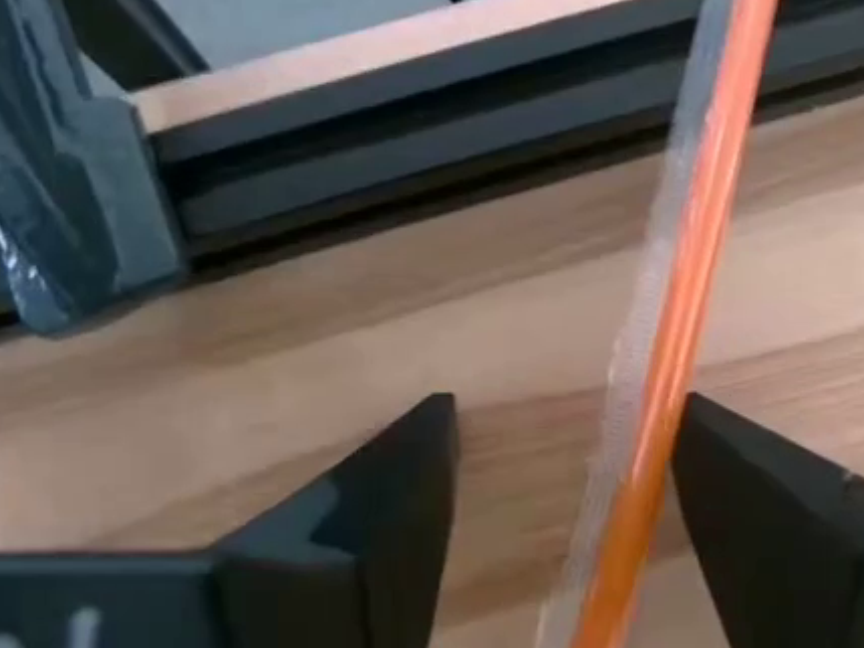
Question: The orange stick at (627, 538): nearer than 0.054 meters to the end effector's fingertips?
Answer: yes

